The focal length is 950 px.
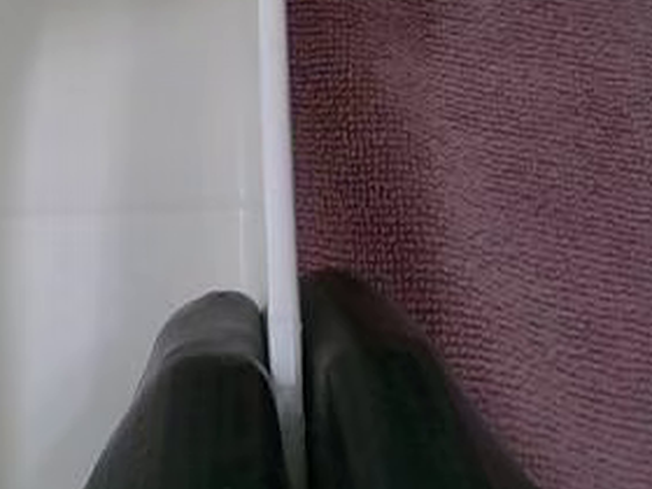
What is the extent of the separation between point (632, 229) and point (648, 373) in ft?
0.066

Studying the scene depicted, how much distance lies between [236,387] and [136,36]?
0.096m

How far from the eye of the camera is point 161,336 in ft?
0.294

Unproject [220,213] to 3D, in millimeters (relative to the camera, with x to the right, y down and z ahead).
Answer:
(-15, -4, 137)

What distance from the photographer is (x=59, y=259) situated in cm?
13.3

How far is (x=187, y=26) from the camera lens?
0.150 meters

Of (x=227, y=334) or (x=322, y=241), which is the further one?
(x=322, y=241)

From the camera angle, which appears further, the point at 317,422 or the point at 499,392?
the point at 499,392

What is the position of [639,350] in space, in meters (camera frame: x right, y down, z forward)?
(0.040, 0.014, 0.130)

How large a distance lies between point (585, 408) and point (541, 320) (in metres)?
0.012

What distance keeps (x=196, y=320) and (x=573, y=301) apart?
0.068m

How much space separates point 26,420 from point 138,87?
0.054 m

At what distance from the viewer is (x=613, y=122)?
0.470 feet

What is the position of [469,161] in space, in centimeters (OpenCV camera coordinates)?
(2.0, -1.2, 14.0)

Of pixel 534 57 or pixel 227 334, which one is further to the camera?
pixel 534 57

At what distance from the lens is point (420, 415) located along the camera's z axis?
2.73 inches

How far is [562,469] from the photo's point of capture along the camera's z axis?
124mm

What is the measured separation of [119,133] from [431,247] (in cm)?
4.9

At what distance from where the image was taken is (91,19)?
15.0cm

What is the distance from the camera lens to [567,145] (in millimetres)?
141

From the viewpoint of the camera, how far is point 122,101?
0.145 meters
